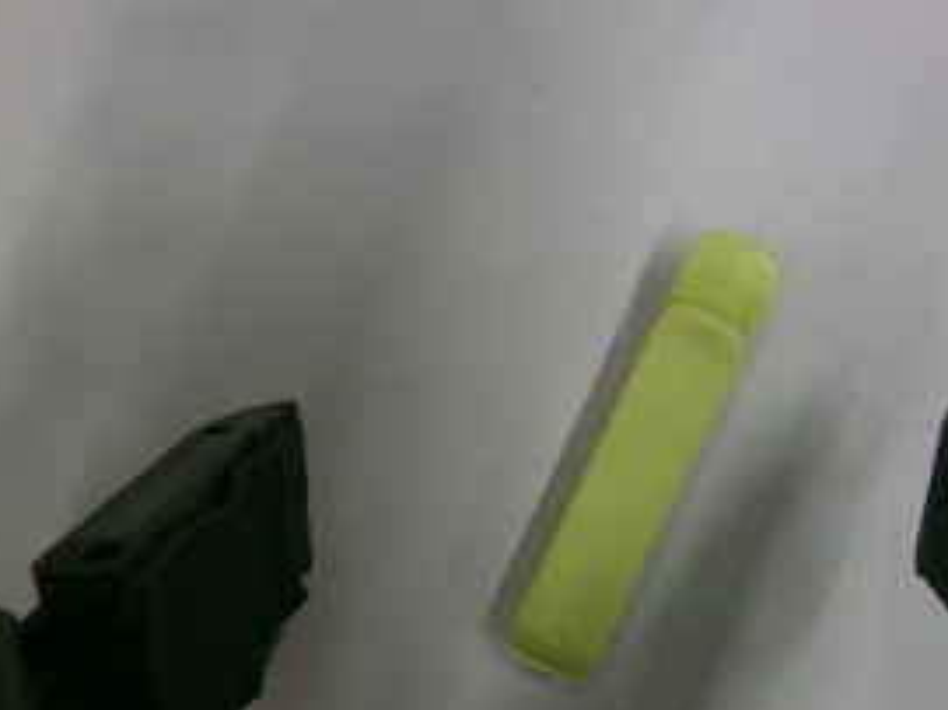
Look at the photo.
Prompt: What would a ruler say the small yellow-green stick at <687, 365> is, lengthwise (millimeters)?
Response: Roughly 68mm at its longest.

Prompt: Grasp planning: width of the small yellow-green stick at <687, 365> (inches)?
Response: Maybe 0.5in.

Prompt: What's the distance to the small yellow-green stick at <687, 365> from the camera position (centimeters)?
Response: Roughly 10.7cm from the viewpoint.

